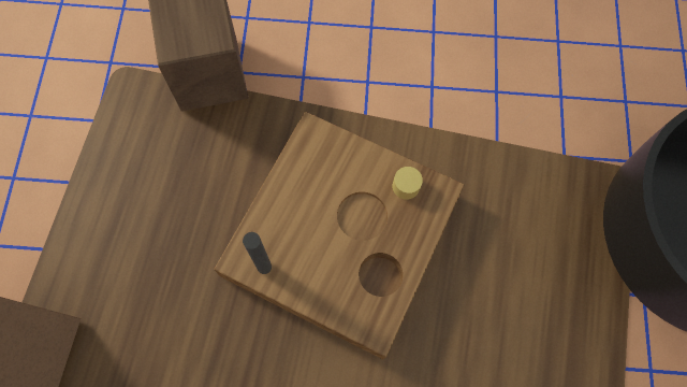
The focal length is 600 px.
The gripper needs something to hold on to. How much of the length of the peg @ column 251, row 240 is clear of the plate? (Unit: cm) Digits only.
5.8
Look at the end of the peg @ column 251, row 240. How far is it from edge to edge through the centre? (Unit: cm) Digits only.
0.8
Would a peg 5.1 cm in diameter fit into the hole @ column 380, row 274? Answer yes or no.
No.
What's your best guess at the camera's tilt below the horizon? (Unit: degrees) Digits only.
71
